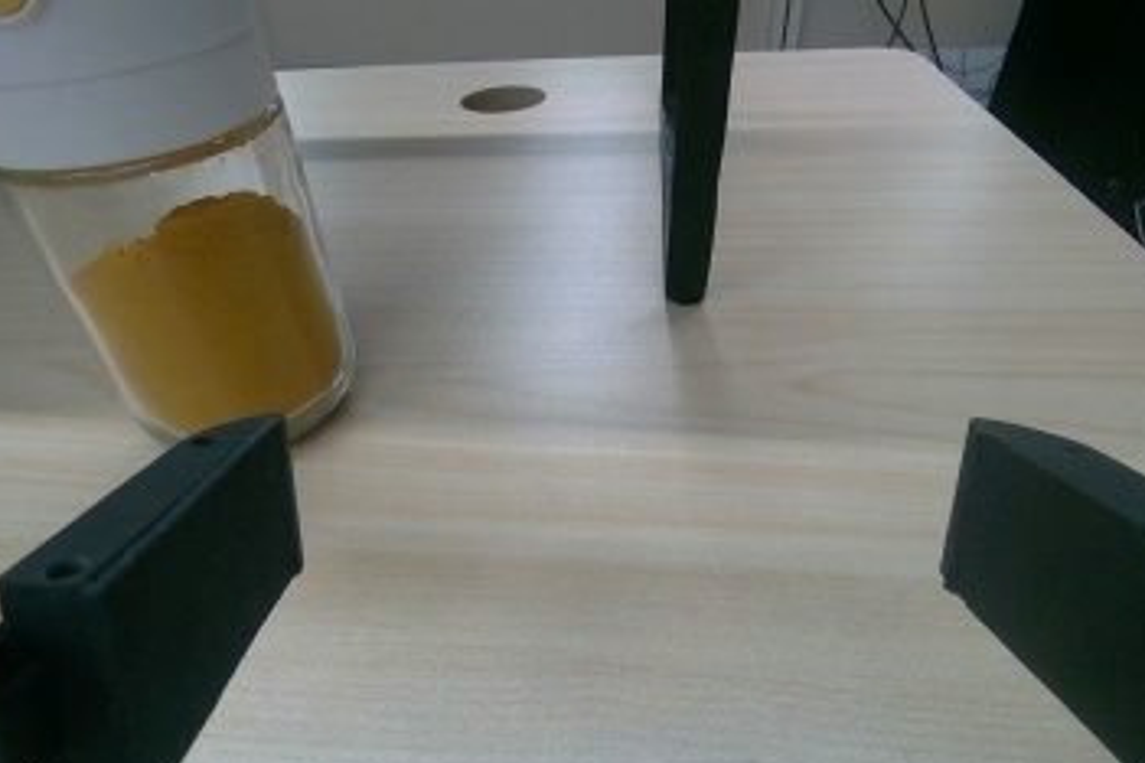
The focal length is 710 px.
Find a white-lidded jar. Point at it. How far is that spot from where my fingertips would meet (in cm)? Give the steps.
Where the fingertips would meet: pixel (610, 432), depth ≈ 11.2 cm
White-lidded jar: pixel (141, 197), depth ≈ 13.8 cm
Forward = object depth - fingertip depth = 13.8 - 11.2 = 2.6 cm
Right of the fingertips ≈ -8.9 cm
Down from the fingertips ≈ -4.5 cm
Distance = sqrt(forward^2 + right^2 + down^2) = sqrt(2.6^2 + (-8.9)^2 + (-4.5)^2) = 10.3 cm
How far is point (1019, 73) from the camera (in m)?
1.116
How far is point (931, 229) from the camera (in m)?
0.258
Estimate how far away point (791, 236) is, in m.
0.259
